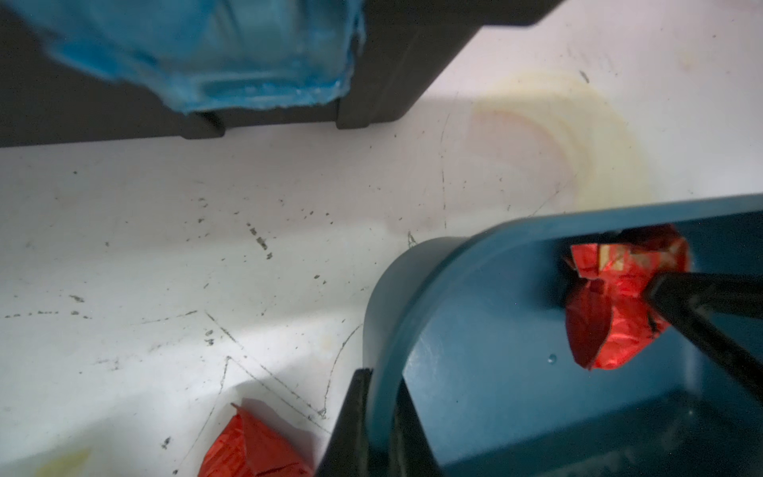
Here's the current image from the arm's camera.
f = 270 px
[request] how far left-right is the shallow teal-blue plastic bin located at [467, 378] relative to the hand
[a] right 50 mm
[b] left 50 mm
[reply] a
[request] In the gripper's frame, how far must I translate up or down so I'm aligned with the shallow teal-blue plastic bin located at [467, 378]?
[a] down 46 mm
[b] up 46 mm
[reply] a
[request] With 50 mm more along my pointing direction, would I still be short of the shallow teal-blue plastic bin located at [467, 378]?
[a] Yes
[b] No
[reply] b
